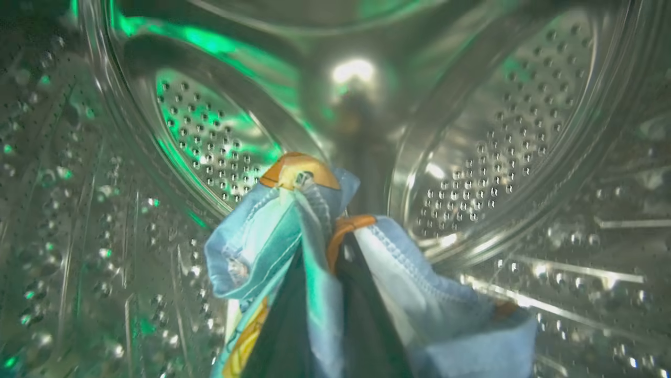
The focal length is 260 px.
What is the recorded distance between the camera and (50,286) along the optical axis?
0.627 ft

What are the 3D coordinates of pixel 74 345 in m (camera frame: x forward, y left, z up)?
(0.189, 0.203, -0.129)

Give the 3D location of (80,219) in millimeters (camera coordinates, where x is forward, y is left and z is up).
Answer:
(228, 231, -34)

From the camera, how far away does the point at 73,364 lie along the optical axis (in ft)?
0.597

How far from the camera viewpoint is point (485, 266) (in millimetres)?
294

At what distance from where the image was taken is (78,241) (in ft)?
0.722

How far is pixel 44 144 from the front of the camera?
0.212m

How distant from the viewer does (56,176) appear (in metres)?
0.219

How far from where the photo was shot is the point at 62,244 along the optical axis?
0.685ft

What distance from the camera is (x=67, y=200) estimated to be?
22.3 centimetres

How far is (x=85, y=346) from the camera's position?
0.195 meters

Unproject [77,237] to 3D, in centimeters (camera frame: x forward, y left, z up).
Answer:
(22.0, 22.7, -5.0)
